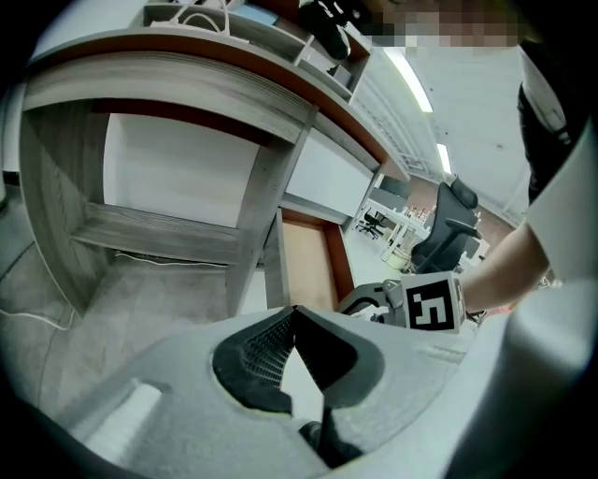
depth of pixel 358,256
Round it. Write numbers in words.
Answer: One hundred eighty-five centimetres.
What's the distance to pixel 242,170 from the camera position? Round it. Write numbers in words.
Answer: Forty-six centimetres.
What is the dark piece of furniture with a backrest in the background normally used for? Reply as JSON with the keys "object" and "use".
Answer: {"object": "office chair", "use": "sitting on, usually while working at a desk"}
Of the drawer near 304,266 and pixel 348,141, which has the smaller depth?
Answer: Pixel 348,141.
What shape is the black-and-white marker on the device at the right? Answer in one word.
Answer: Square
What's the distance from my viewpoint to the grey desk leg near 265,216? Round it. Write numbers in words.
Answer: Twenty-six centimetres.
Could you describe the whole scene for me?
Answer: This is a fisheye view of an indoor room, seen from behind a dark two-jawed gripper. A grey wood-grain desk with a shelf on top stands on the left, and a person's arm reaches in from the right. An office chair and white furniture can be seen in the background beneath bright ceiling lights.
